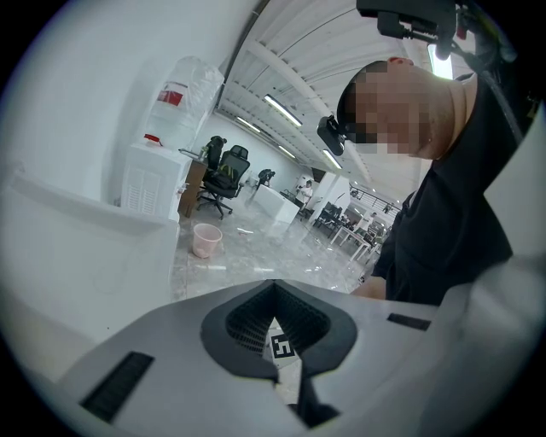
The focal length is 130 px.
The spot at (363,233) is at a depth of 167.0 in.
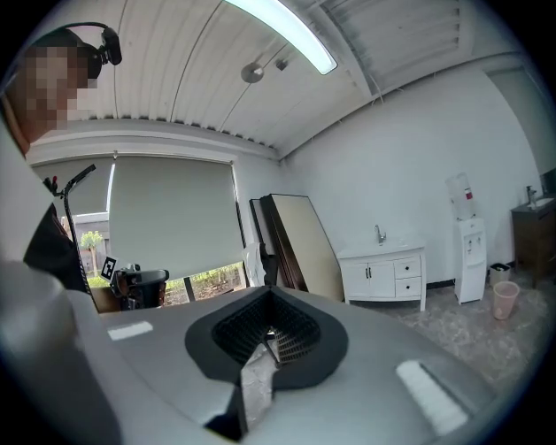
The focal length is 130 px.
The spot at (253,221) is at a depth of 77.3 in.
